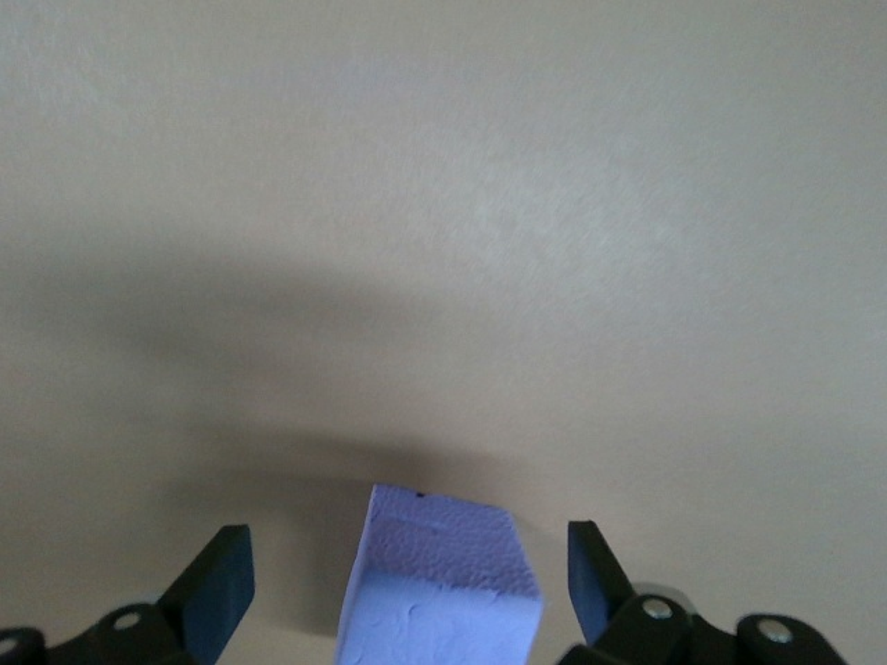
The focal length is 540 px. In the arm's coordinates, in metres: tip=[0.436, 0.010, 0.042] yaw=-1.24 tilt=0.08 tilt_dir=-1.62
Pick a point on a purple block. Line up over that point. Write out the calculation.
Purple block: at (441, 585)
Where the gripper would land: (409, 466)
Error right in the picture ≈ 0.008 m
Error up in the picture ≈ -0.019 m
Picture right, in the arm's axes = (cos(yaw), sin(yaw)) = (cos(-1.24), sin(-1.24)) = (0.325, -0.946)
Picture up, in the arm's axes = (-sin(yaw), cos(yaw)) = (0.946, 0.325)
Move = error right × picture right + error up × picture up = 0.008 × (0.325, -0.946) + (-0.019) × (0.946, 0.325) = (-0.015, -0.014) m
Goal = tip + move = (0.436, 0.010) + (-0.015, -0.014) = (0.421, -0.004) m
Distance to move = √((-0.015)² + (-0.014)²) = 0.021 m
Lined up before the move (within 0.02 m)? 0.021 ≥ 0.02, so no
